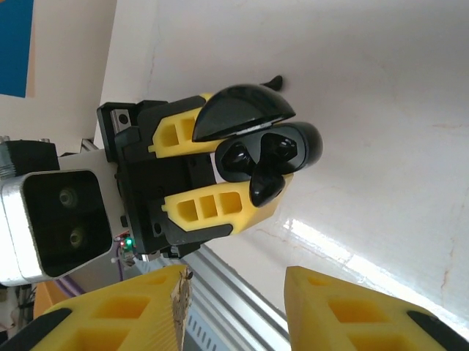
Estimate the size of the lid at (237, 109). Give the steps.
Real size ≈ 3.7 cm
Endpoints: (195, 121), (282, 98)
Size in pixels = sqrt((282 - 195)^2 + (121 - 98)^2) = 90 px
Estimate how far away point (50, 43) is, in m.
0.595
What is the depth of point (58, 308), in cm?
6.3
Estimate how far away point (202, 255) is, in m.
0.389
